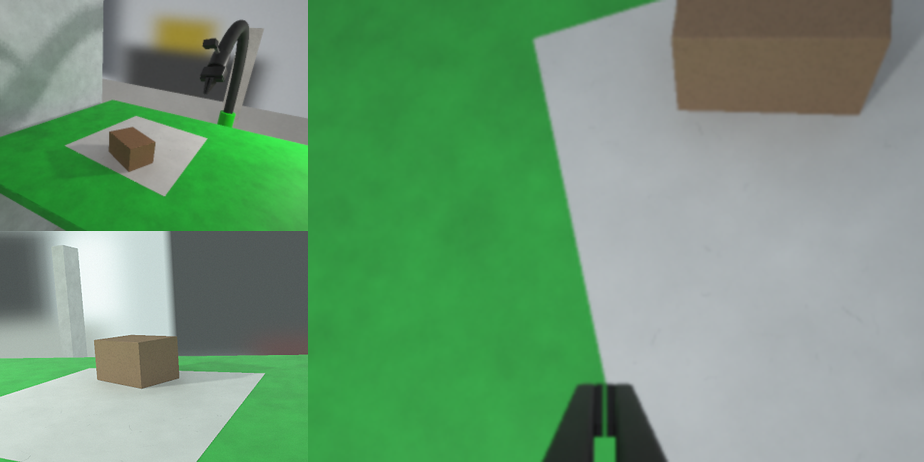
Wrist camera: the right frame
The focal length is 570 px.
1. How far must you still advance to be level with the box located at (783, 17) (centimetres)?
23.4 centimetres
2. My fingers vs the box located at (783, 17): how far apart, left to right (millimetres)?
104 millimetres right
